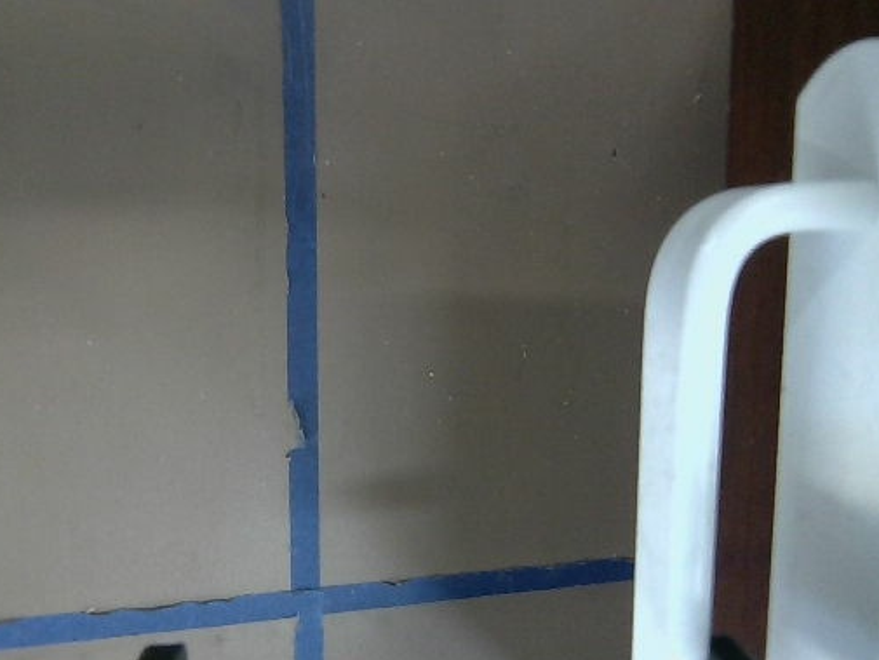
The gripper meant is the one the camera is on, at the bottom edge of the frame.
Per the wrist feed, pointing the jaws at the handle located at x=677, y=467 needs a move up.
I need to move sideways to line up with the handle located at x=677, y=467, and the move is 4.6 centimetres to the right.
